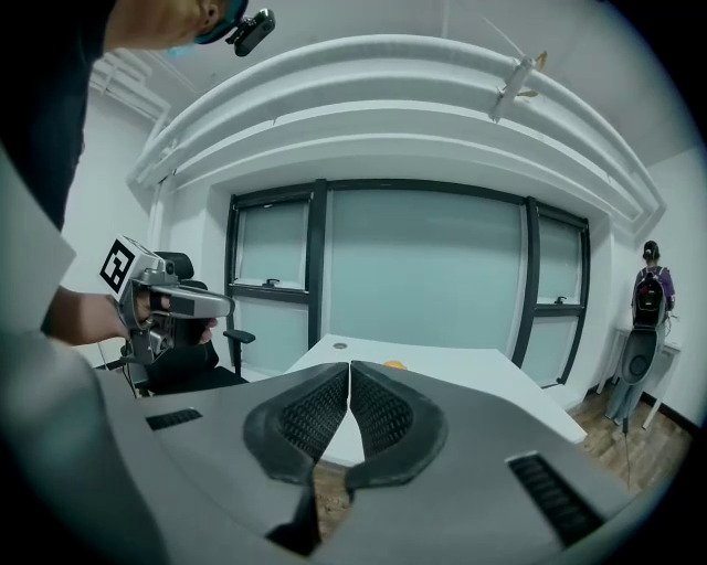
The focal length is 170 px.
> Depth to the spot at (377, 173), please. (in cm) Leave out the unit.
106.4
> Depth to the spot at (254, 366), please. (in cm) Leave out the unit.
149.2
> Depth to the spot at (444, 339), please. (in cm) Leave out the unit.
117.1
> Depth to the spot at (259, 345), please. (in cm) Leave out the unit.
145.7
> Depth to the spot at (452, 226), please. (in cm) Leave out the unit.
111.6
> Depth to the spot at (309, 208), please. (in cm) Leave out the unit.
122.8
